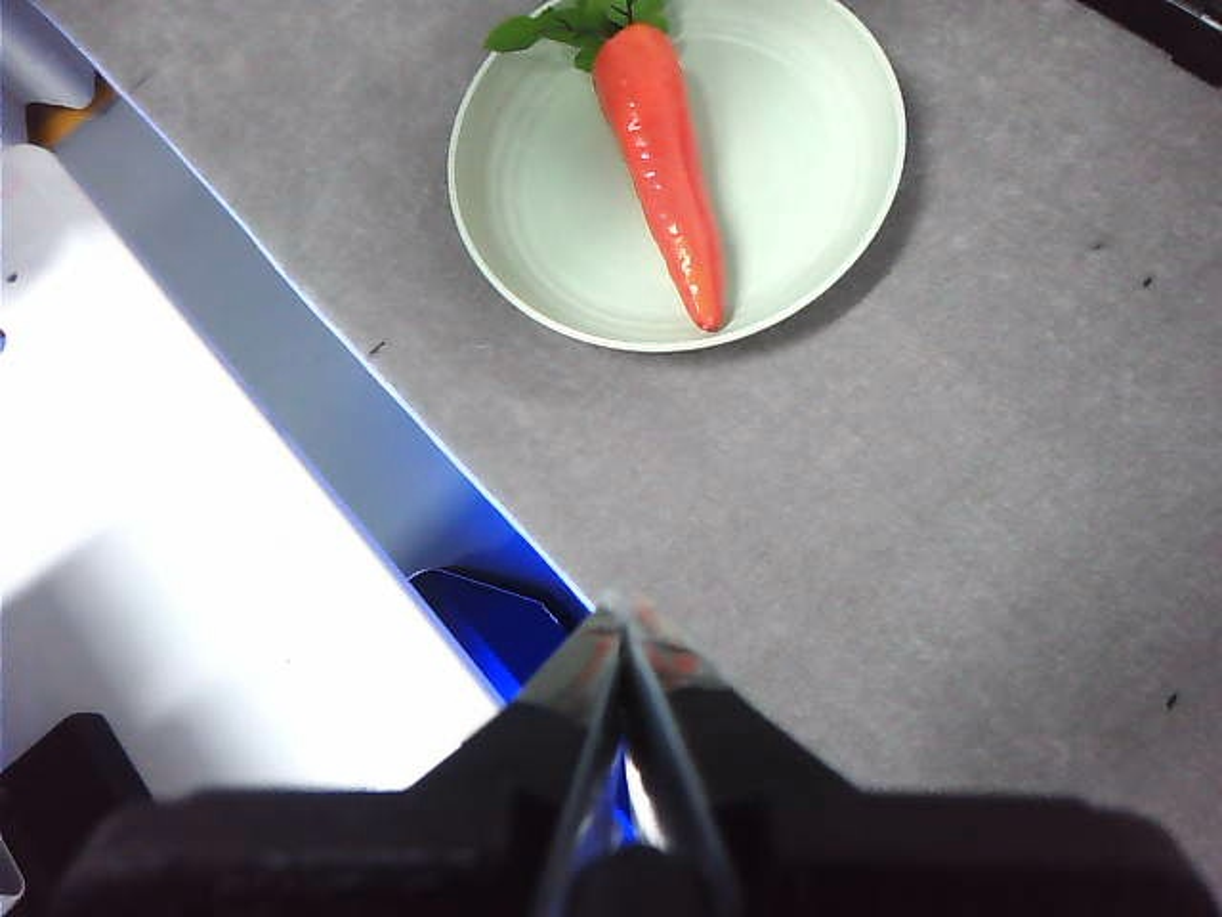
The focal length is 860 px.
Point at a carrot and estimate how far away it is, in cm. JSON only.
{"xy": [621, 42], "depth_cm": 38.4}
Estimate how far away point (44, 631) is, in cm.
37.2
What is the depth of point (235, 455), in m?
0.385
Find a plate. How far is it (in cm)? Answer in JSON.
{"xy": [791, 85], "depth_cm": 39.9}
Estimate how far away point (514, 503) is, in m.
0.363
